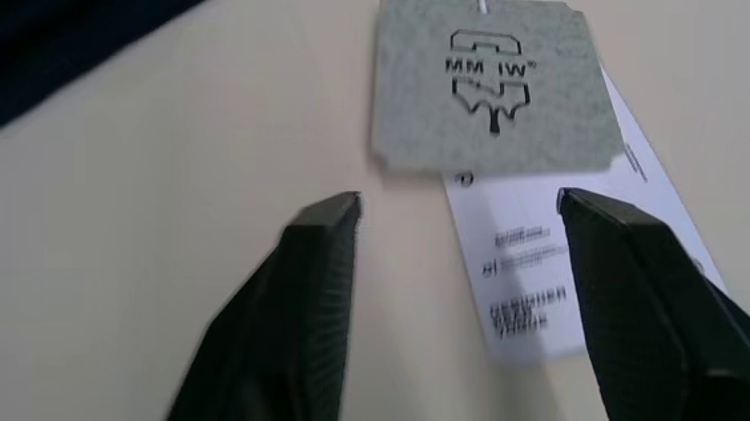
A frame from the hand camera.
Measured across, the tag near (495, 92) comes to 7.5 cm.
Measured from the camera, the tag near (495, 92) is 16.4 cm away.
